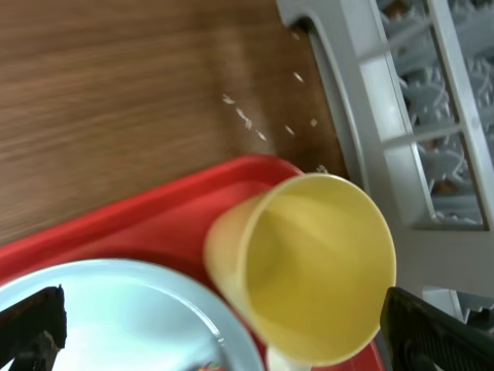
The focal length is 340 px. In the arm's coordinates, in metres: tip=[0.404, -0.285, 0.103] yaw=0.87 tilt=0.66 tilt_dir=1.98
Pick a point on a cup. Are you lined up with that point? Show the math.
Cup: at (302, 263)
Going straight down, the gripper lands at: (169, 268)
Offset right in the image ≈ 0.075 m
Offset up in the image ≈ 0.003 m
Image right, in the arm's axes = (cos(yaw), sin(yaw)) = (cos(0.87), sin(0.87)) = (0.645, 0.764)
Image up, in the arm's axes = (-sin(yaw), cos(yaw)) = (-0.764, 0.645)
Move = offset right × image right + offset up × image up = 0.075 × (0.645, 0.764) + 0.003 × (-0.764, 0.645) = (0.046, 0.059) m
Target = tip + move = (0.404, -0.285) + (0.046, 0.059) = (0.450, -0.226) m
Length of the move = √(0.046² + 0.059²) = 0.075 m
Lined up (within 0.02 m)? 0.075 ≥ 0.02, so no
